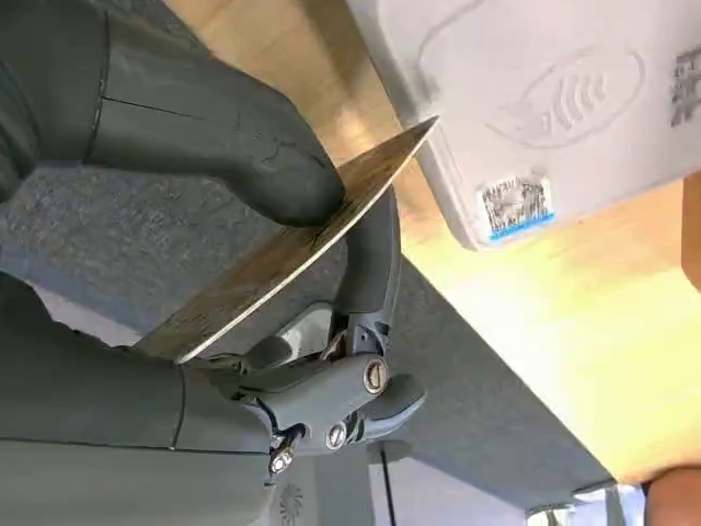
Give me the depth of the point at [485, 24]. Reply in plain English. The point at [485, 24] sits 11.5 cm from the camera.
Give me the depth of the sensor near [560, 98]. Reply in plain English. The sensor near [560, 98] sits 13.0 cm from the camera.
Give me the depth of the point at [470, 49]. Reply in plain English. The point at [470, 49] sits 12.0 cm from the camera.
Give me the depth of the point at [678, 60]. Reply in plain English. The point at [678, 60] sits 12.5 cm from the camera.
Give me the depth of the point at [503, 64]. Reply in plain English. The point at [503, 64] sits 12.2 cm from the camera.
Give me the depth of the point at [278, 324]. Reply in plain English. The point at [278, 324] sits 150.4 cm from the camera.
